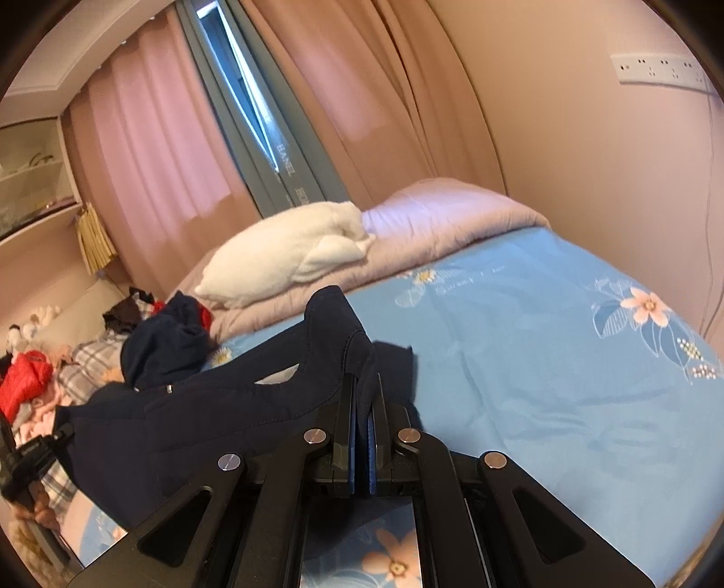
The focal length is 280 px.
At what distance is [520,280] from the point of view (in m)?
0.482

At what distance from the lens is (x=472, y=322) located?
1.494 feet

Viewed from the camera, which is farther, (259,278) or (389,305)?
(259,278)

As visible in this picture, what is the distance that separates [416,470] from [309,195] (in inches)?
54.96

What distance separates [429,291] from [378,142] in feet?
3.162

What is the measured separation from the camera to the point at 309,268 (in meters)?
0.707

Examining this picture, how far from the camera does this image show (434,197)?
0.898 m

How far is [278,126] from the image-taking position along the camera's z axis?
1.070 m

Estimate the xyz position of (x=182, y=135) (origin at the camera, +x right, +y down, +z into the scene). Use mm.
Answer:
(-941, -922, 1028)

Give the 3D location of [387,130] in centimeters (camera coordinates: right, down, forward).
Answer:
(12.6, -86.9, 113.8)

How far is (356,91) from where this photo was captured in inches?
40.36

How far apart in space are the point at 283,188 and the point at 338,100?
523mm

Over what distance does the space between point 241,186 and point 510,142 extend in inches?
53.06

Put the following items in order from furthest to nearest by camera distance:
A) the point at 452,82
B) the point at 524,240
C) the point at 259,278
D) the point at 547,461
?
the point at 452,82
the point at 259,278
the point at 524,240
the point at 547,461

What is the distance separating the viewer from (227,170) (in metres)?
1.167

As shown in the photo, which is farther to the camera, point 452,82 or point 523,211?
point 452,82

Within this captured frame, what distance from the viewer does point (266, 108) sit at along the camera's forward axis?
1.017 m
